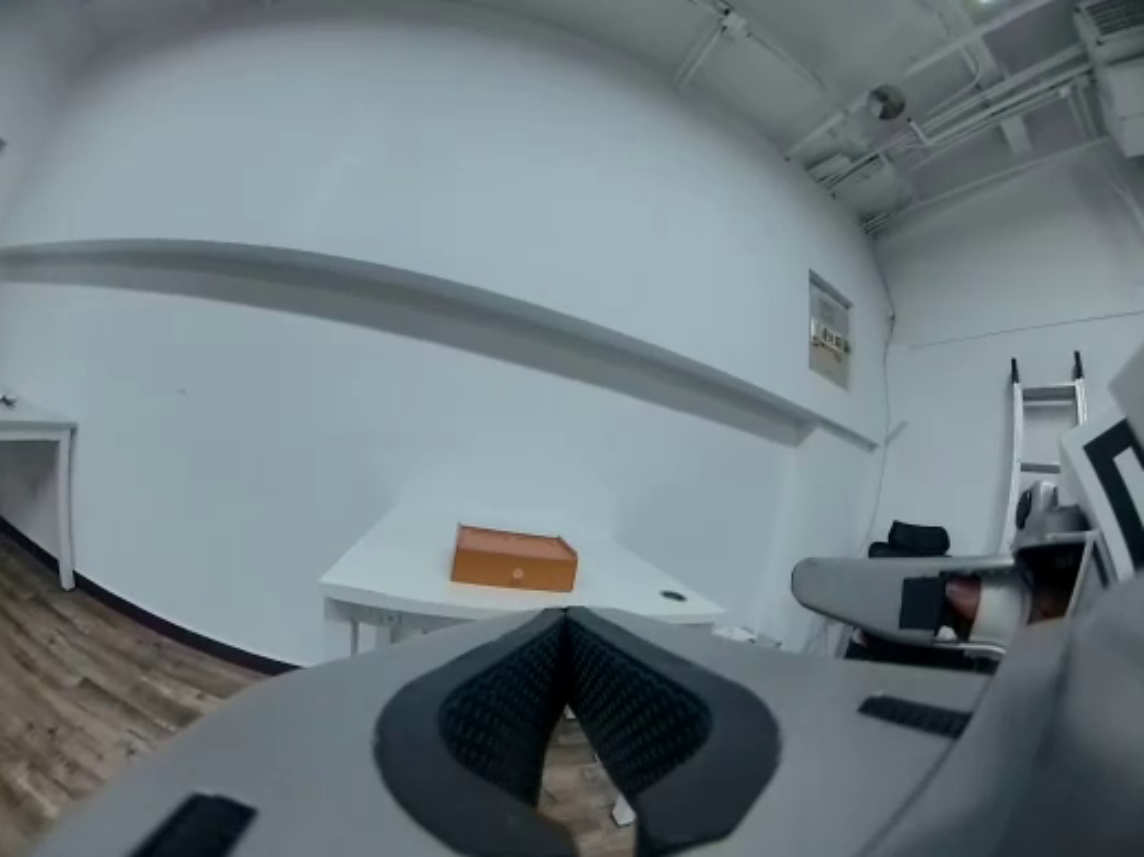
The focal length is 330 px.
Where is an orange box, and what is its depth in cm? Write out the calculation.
Pixel: (514, 558)
Endpoints: (455, 553), (575, 568)
Apparent span = sqrt((575 - 455)^2 + (568 - 553)^2) = 121 px
Real span: about 23.6 cm
Depth = focal length * real span / apparent span = 330 * 23.6 / 121 = 64.4 cm
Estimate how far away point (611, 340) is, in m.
1.188
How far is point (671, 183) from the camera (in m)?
1.173
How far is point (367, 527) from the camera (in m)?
1.016
